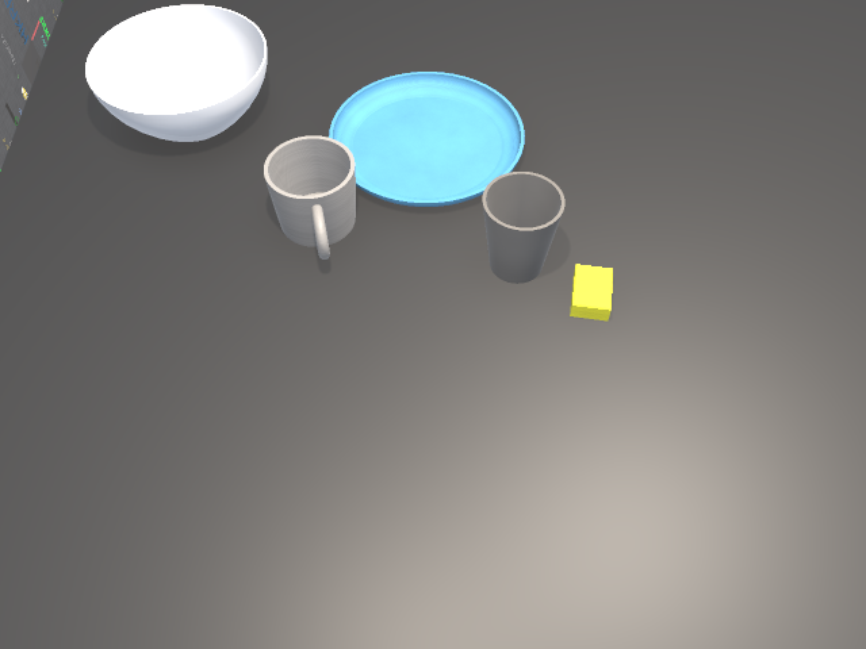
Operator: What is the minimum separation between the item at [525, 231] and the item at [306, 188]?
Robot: 0.120 metres
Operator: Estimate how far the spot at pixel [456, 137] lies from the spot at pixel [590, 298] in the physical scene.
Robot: 0.248 metres
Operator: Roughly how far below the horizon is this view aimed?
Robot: 54 degrees
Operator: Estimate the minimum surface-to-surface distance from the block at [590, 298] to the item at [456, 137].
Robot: 0.118 metres
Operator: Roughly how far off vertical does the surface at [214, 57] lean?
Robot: 39 degrees
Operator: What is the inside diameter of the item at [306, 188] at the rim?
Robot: 0.073 metres
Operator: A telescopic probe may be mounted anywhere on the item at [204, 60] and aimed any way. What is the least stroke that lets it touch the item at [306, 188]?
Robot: 0.077 metres
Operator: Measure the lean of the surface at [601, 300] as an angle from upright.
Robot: 88 degrees
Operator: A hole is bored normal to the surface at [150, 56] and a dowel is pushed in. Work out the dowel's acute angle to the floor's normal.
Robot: 56 degrees
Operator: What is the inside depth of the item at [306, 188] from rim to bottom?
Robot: 0.065 metres
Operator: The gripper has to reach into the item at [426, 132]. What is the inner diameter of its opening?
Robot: 0.190 metres
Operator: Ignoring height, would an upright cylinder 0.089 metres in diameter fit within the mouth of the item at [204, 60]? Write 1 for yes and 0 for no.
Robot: 1
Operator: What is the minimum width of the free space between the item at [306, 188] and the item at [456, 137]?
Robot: 0.008 metres
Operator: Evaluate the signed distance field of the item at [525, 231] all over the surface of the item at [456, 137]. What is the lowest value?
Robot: 0.050 metres
